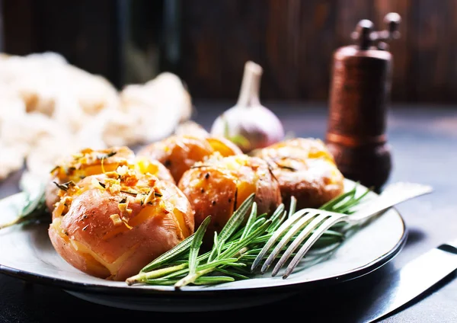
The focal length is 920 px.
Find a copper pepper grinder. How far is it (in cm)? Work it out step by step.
Pixel: (362, 104)
Endpoints: (358, 180), (369, 20)
Span in pixels = sqrt((369 - 358)^2 + (180 - 20)^2) = 160 px
Real span ≈ 10.6 cm
Depth = focal length * real span / span in pixels = 920 * 10.6 / 160 = 61.0 cm
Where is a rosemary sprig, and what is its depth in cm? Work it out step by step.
Pixel: (238, 247)
Endpoints: (126, 281), (364, 196)
Span in pixels = sqrt((364 - 126)^2 + (281 - 196)^2) = 253 px
Real span ≈ 11.9 cm
Depth = focal length * real span / span in pixels = 920 * 11.9 / 253 = 43.3 cm
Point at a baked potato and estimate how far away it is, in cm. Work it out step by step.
Pixel: (119, 222)
Endpoints: (49, 235), (192, 209)
Span in pixels = sqrt((192 - 49)^2 + (235 - 209)^2) = 145 px
Real span ≈ 6.7 cm
Depth = focal length * real span / span in pixels = 920 * 6.7 / 145 = 42.5 cm
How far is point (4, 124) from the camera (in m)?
0.714
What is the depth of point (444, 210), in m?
0.593
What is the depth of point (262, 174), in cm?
47.8
